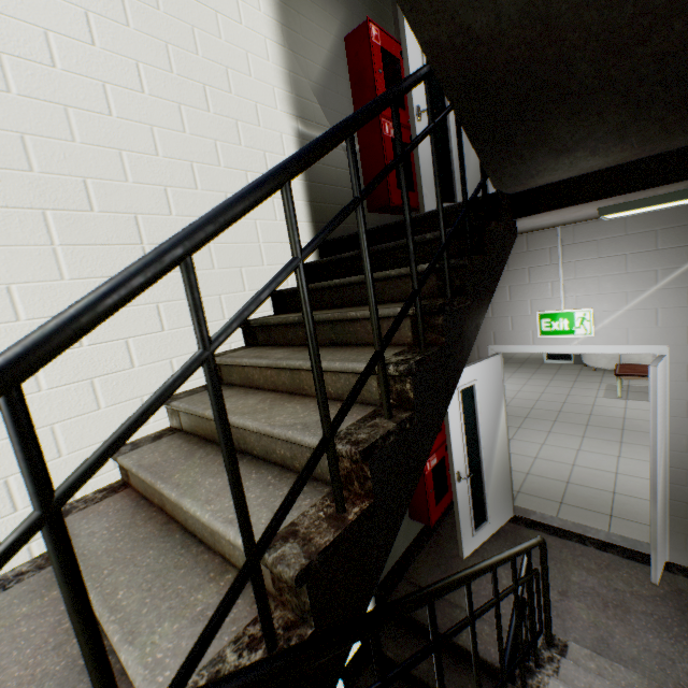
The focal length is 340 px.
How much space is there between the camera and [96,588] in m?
1.11

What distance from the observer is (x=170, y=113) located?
81.1 inches

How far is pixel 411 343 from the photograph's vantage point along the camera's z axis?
60.9 inches

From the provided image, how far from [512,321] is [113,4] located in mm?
3982

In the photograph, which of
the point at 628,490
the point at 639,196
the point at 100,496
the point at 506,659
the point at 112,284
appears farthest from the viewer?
the point at 628,490

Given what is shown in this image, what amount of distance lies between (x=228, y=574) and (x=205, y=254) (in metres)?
1.81

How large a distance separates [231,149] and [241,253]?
0.70 m

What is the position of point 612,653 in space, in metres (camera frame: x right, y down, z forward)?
(2.09, 2.41, 2.68)

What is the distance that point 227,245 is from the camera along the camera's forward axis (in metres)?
2.34

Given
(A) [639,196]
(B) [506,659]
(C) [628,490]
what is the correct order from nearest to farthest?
(A) [639,196] → (B) [506,659] → (C) [628,490]

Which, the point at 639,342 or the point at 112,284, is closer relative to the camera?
the point at 112,284

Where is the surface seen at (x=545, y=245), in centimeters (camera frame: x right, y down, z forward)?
(201, -98, 344)

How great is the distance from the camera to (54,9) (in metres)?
1.66

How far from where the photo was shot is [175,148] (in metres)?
2.08

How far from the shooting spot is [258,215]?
252 centimetres

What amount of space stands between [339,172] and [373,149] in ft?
1.48

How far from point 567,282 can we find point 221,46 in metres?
3.49

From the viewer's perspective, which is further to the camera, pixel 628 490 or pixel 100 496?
pixel 628 490

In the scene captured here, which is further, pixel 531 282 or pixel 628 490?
pixel 628 490

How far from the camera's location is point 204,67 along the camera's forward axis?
222 centimetres

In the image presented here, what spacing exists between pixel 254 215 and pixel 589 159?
2.01 meters

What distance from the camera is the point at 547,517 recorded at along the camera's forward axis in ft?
13.7

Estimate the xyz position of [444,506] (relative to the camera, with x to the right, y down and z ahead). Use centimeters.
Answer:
(121, 197, 415)
